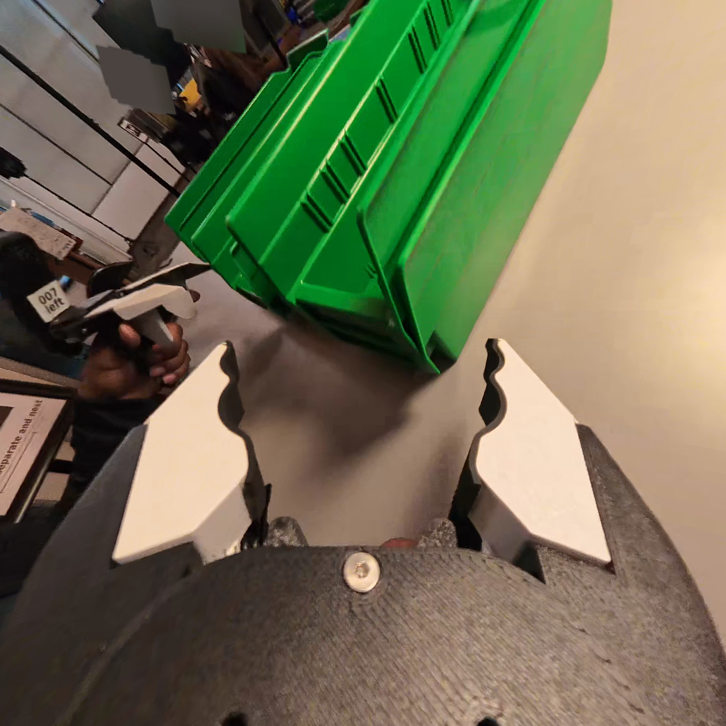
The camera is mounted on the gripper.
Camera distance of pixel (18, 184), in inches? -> 183.4 inches
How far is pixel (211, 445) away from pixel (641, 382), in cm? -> 17.7 centimeters
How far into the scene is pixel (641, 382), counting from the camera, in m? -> 0.140 meters
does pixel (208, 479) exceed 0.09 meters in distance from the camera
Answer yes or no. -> no
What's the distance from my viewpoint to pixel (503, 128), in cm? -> 14.6 centimeters
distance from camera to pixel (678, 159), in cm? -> 17.2 centimeters
